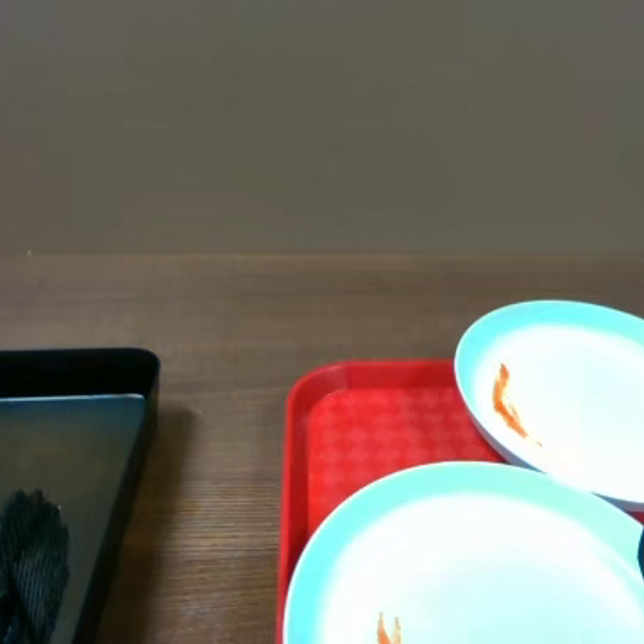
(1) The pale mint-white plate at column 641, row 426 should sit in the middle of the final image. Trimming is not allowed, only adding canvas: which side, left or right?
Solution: Right
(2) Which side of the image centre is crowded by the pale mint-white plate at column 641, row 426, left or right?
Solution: Right
